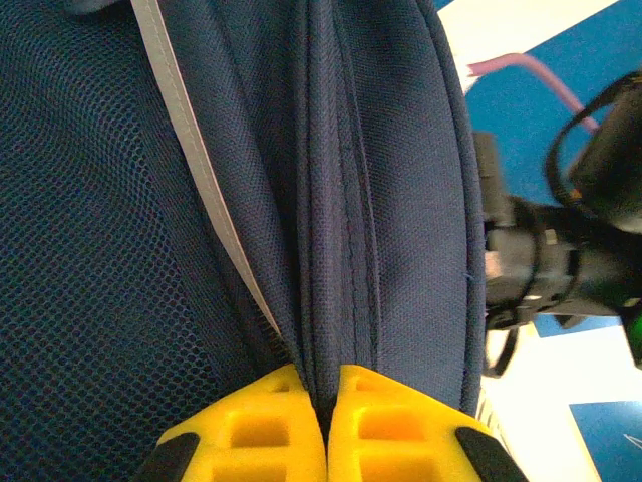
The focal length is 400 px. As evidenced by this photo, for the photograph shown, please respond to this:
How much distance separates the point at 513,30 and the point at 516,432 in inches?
26.55

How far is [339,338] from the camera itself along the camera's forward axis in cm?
7.5

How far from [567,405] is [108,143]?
79.0 cm

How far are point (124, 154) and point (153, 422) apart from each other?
0.213ft

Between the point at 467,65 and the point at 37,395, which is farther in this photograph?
the point at 467,65

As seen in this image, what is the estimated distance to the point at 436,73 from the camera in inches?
4.28

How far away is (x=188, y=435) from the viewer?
0.205 feet

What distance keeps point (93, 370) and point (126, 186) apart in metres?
0.04

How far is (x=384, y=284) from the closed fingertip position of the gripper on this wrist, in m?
0.03

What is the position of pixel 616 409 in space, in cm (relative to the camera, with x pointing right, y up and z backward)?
(47.1, -26.9, -62.3)

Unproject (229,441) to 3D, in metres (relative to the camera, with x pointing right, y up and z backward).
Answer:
(-0.015, -0.032, -0.063)

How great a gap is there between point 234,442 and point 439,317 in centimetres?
6.6

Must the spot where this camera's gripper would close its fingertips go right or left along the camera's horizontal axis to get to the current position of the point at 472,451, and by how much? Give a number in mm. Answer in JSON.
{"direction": "right", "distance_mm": 21}

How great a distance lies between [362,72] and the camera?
109 mm

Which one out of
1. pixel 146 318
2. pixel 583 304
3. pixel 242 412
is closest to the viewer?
pixel 242 412

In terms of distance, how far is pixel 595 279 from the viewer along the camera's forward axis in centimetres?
18.5

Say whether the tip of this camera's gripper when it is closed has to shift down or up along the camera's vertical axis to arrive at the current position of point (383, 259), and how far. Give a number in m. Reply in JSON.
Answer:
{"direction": "up", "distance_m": 0.030}

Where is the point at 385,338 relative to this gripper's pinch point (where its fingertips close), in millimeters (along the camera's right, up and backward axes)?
(14, 10, -5)

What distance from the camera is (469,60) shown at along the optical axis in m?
0.56

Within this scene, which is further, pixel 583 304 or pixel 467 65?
pixel 467 65

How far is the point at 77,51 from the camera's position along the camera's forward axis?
0.10 m

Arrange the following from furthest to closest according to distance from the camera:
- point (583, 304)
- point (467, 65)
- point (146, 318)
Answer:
1. point (467, 65)
2. point (583, 304)
3. point (146, 318)

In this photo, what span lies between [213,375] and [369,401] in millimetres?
39

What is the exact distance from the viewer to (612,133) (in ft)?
0.55

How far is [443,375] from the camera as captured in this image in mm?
112

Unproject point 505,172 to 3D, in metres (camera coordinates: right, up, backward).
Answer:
(0.275, 0.102, -0.589)

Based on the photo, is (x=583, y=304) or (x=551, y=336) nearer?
(x=583, y=304)
